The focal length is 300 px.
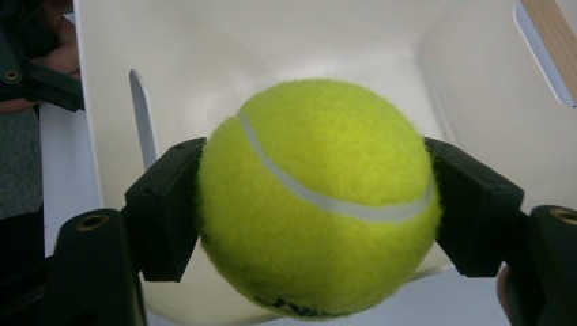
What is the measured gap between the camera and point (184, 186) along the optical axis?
81 millimetres

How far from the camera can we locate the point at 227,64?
9.92 inches

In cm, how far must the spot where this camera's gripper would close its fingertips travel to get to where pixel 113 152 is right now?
7.9

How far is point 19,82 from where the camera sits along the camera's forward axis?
0.522 feet

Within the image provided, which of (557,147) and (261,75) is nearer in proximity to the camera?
(557,147)

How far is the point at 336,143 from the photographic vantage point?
6.9cm

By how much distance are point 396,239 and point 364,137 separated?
2.5 centimetres

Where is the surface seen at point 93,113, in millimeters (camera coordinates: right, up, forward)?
(-74, 19, 112)

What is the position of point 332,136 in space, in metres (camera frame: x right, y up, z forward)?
(0.011, 0.006, 0.070)

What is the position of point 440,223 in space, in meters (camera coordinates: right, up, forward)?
(0.046, -0.018, 0.088)

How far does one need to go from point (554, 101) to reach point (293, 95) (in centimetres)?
20.4

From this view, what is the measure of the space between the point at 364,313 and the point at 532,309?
0.614 ft

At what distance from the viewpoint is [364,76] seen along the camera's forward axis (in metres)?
0.280

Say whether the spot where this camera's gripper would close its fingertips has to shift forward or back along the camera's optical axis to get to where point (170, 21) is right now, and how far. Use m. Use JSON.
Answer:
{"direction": "forward", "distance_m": 0.085}

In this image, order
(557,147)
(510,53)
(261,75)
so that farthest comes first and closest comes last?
(261,75) → (510,53) → (557,147)

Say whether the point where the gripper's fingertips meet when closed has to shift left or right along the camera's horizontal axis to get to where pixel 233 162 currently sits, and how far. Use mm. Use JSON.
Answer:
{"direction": "left", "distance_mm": 22}

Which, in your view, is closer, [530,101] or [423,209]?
[423,209]

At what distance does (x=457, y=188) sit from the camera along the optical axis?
8.1cm

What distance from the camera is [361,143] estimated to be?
0.070 metres

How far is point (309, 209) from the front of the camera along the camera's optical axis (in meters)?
0.065

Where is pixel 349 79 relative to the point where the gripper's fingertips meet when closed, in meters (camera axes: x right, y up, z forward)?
(0.049, 0.088, 0.166)

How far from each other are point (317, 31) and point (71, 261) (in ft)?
0.800

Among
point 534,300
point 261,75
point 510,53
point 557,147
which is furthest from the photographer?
point 261,75

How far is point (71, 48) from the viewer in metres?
0.227

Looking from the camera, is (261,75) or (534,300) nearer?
(534,300)

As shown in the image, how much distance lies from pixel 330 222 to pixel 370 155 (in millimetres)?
19

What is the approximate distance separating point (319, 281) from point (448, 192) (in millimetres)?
48
